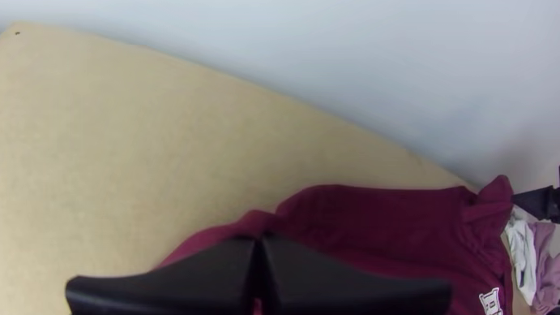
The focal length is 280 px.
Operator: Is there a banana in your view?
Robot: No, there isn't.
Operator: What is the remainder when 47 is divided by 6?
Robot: 5
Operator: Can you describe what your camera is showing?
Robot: A dark red piece of fabric lies on a light tan surface, with a few other cloths at the right edge and dark gripper fingers at the bottom.
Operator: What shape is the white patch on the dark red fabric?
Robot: It is roughly rectangular.
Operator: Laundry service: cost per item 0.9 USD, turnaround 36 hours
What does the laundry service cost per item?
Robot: 0.9 USD
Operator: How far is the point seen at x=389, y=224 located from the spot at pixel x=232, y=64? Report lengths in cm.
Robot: ~32.3 centimeters.
